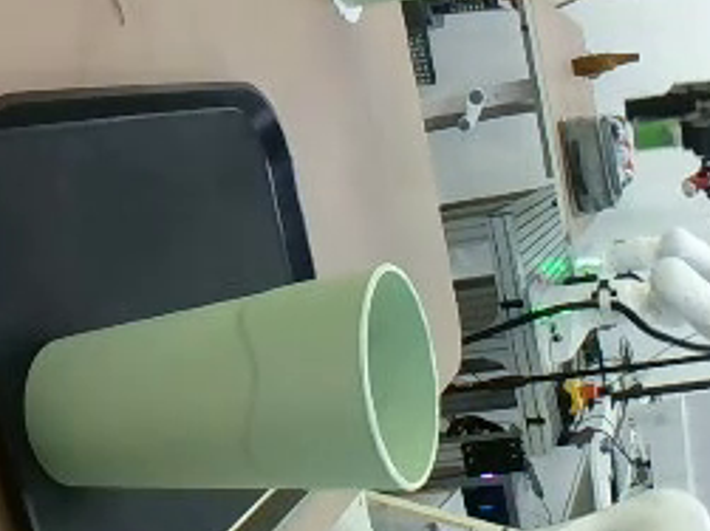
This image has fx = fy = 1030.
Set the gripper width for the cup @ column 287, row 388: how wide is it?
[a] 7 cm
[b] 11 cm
[a]

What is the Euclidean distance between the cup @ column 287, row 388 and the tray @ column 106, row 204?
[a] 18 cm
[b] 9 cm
[a]

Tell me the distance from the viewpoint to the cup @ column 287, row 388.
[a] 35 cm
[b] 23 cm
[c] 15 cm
[a]

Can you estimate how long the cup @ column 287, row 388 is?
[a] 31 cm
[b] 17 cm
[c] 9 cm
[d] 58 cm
[b]

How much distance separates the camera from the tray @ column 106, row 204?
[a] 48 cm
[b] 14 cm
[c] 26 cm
[a]

